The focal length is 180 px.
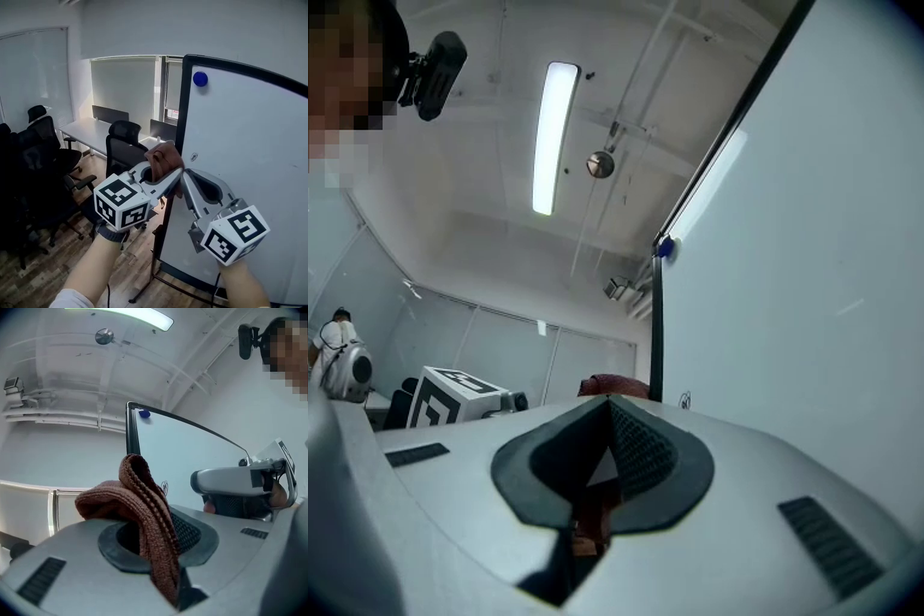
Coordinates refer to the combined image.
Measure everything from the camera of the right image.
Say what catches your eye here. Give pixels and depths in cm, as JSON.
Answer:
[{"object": "cloth", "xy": [613, 386], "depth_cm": 14.7}]

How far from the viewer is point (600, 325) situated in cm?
271.8

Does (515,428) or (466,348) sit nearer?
(515,428)

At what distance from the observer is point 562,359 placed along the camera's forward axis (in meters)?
2.34

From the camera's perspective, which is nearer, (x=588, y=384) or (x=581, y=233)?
(x=588, y=384)

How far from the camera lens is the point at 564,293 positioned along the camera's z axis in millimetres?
2722

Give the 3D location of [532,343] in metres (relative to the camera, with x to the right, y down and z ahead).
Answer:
(-1.122, 0.482, 2.281)

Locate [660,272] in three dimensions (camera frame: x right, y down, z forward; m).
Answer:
(0.054, -0.043, 0.217)

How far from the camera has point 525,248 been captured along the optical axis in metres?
2.78

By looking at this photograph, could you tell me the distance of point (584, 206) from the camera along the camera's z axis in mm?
2321

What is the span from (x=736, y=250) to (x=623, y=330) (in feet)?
9.00

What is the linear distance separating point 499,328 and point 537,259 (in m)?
1.26

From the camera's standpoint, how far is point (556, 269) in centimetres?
283.6

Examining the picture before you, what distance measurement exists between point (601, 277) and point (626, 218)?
3.470 feet

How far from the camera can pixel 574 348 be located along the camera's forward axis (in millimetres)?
2457

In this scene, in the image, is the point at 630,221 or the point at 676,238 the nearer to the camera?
the point at 676,238

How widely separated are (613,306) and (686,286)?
9.103 feet

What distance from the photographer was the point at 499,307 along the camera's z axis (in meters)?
2.29
